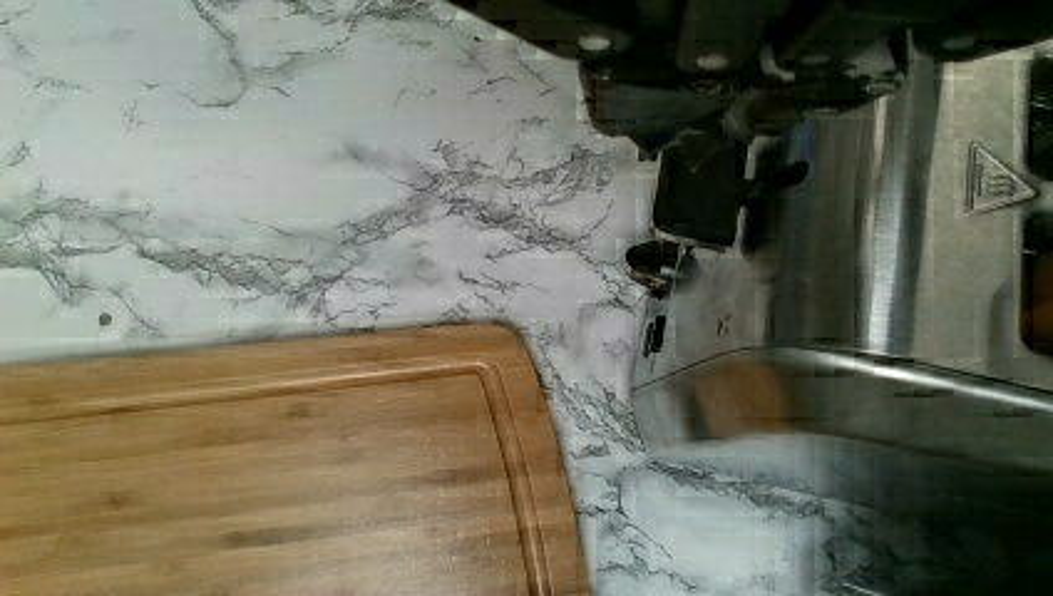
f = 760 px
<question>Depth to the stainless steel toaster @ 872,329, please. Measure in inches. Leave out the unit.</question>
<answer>7.9</answer>
